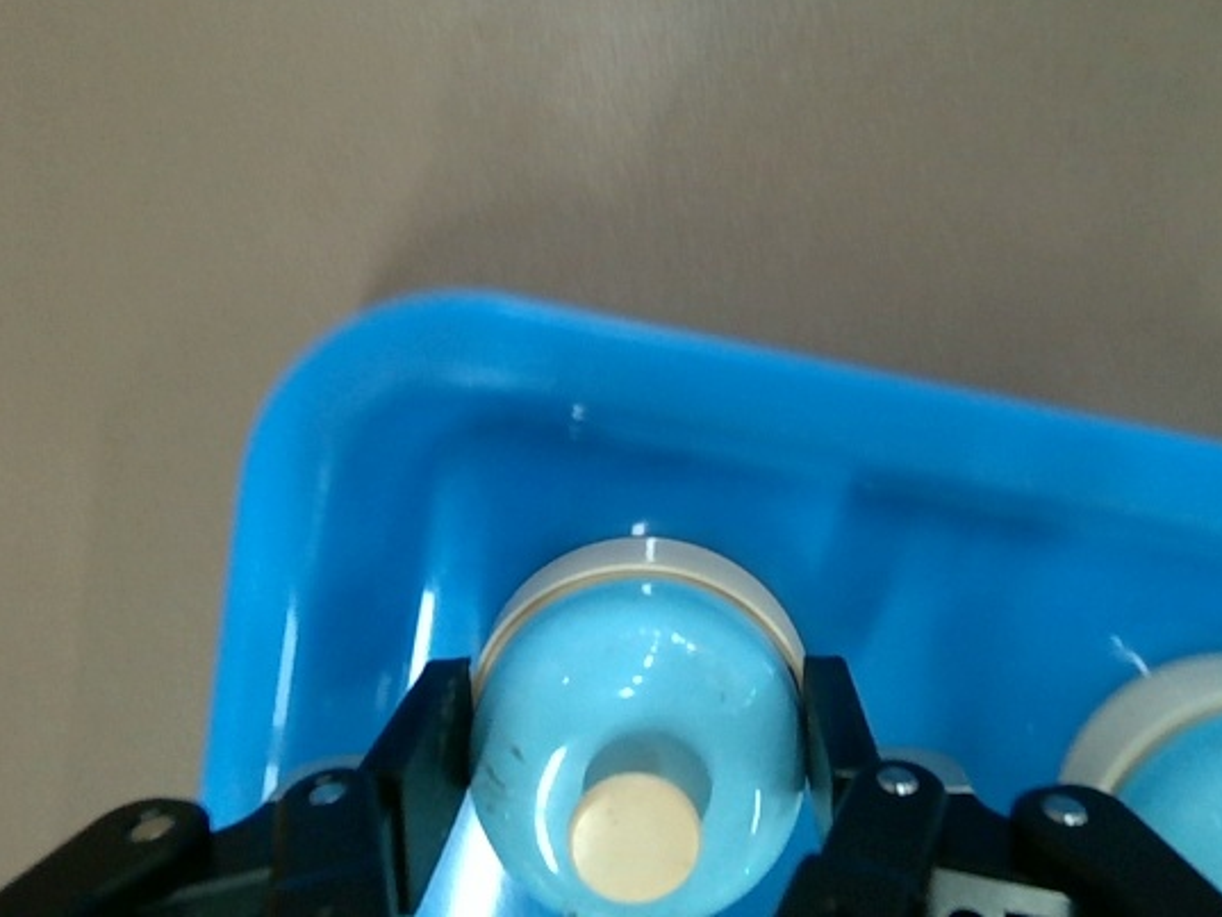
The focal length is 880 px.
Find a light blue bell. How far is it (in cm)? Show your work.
Position in the image: (642, 681)
Endpoints: (474, 725), (802, 725)
Size in pixels = 802 - 474 = 328 px
Real size ≈ 5.3 cm
Distance = focal length · real size / size in pixels = 880 · 5.3 / 328 = 14.2 cm
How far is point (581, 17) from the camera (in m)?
0.16
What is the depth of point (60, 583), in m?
0.17
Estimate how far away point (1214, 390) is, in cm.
16.6
